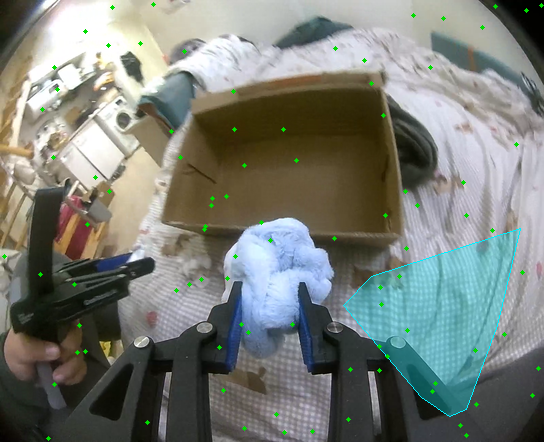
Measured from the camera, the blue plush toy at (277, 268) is 5 inches away.
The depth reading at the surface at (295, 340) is 8 inches.
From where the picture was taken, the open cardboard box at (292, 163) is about 12 inches away.
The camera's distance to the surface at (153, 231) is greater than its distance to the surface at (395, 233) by 8 inches.
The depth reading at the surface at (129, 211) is 58 inches.
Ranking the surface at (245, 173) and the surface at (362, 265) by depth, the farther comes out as the surface at (245, 173).
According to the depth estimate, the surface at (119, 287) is 5 inches from the camera.
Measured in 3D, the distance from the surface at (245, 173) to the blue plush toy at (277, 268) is 10 inches.
